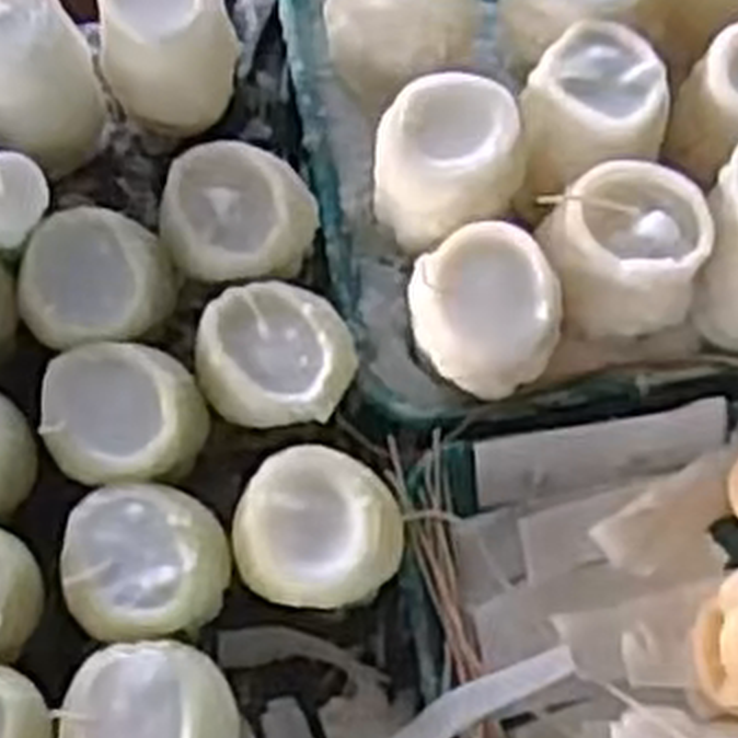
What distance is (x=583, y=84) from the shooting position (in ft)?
2.165

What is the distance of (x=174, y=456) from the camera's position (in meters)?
0.640

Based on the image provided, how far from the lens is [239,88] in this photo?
76.7cm

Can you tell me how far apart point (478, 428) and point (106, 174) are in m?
0.252

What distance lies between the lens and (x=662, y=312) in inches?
25.07

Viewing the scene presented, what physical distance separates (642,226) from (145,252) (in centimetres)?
23.8

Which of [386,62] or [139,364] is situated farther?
[386,62]

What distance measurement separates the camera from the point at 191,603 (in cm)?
61.4

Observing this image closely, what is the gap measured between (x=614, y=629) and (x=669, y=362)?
148mm

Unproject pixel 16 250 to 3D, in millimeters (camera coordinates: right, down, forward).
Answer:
(-176, -59, 670)

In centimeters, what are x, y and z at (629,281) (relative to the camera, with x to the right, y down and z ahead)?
(11.9, -4.0, 62.9)

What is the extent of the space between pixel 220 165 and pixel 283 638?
23.7 centimetres

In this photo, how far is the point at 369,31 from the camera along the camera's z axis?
0.703 metres

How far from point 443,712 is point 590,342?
199mm

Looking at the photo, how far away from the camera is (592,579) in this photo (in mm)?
644

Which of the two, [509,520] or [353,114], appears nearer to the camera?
[509,520]

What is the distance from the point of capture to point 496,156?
655mm

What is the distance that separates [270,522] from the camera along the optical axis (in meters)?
0.619

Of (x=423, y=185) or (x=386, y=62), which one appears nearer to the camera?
(x=423, y=185)

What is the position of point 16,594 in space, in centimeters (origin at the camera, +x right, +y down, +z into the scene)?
(-15.9, 10.2, 60.8)

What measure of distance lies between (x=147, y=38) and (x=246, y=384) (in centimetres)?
18.2
